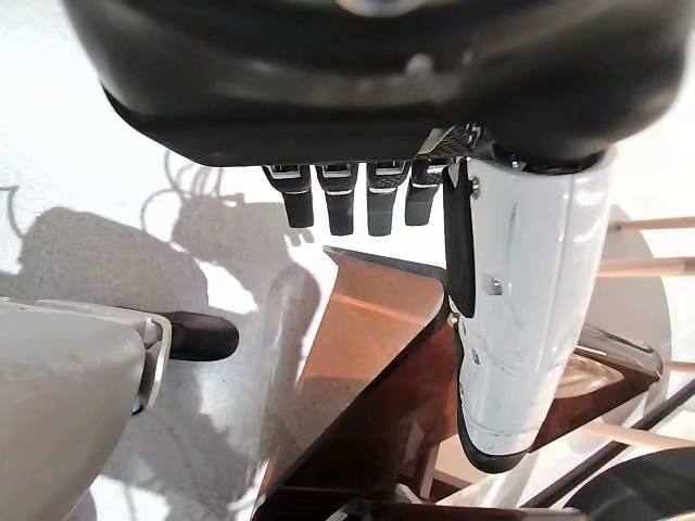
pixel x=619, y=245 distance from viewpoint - 92.0 centimetres
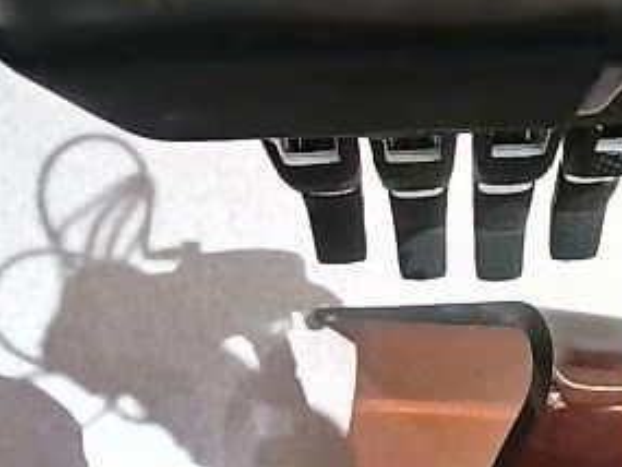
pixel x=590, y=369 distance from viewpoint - 23.5 centimetres
